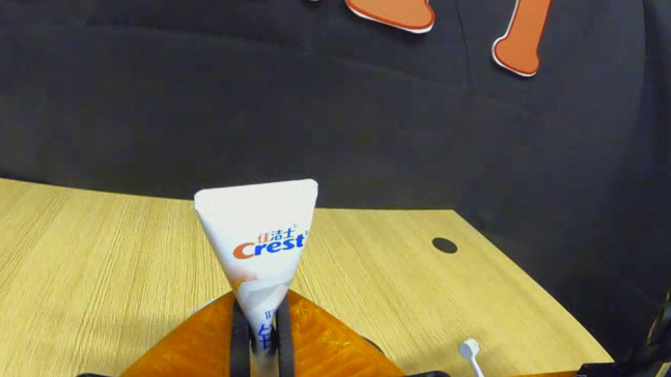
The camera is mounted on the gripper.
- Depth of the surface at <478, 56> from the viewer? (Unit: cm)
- About 56.0cm from the camera.
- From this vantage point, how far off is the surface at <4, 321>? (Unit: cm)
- The surface at <4, 321> sits about 20.5cm away.
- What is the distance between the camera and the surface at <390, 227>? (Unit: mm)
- Approximately 677mm.
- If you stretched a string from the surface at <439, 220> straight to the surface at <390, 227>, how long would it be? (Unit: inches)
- That's roughly 6.4in.
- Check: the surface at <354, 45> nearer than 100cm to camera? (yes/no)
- Yes.
